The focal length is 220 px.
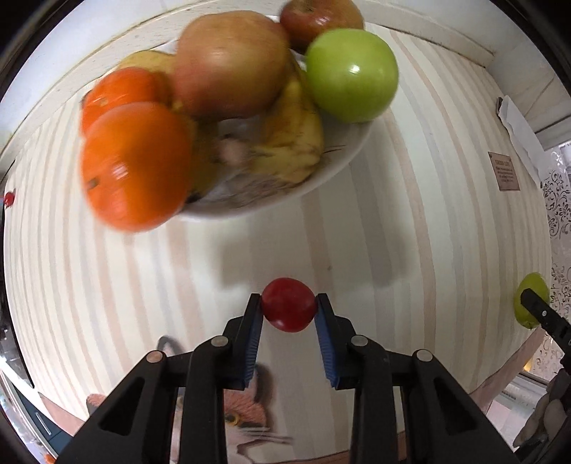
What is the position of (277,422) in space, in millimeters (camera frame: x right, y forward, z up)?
(-7, 142, -154)

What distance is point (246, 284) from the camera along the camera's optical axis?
0.15 metres

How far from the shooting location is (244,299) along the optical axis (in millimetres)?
146

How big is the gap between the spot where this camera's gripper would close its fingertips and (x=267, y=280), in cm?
2.3

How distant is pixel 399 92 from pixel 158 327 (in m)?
0.31

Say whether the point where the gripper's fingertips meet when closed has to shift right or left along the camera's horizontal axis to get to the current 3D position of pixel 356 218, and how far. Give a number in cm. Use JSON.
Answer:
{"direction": "right", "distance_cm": 5.1}

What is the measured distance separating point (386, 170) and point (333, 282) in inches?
3.83

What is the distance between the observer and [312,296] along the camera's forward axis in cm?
11.3

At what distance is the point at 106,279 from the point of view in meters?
0.14

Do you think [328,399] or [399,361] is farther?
[328,399]

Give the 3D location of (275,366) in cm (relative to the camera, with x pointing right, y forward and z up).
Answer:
(-0.8, 14.5, -9.1)

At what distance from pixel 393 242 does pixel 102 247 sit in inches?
9.52

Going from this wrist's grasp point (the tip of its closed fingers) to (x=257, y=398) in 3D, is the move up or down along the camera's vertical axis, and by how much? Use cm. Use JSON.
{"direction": "down", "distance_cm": 8.9}

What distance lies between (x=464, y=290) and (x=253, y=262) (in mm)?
194

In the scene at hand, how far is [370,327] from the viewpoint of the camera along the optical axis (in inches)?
5.86

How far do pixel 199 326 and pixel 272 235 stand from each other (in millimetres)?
86

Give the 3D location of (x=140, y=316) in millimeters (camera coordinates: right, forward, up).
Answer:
(-117, 142, -59)

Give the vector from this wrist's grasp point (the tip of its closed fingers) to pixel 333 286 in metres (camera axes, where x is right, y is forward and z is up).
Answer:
(0.034, 0.018, 0.005)

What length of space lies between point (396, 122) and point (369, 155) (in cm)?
5.1

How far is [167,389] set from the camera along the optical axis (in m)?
0.05

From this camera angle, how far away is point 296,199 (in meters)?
0.15

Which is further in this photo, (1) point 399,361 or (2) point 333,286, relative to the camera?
(2) point 333,286

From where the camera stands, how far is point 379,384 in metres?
0.05

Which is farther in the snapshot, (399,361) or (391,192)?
(391,192)

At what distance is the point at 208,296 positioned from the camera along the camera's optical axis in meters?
0.14
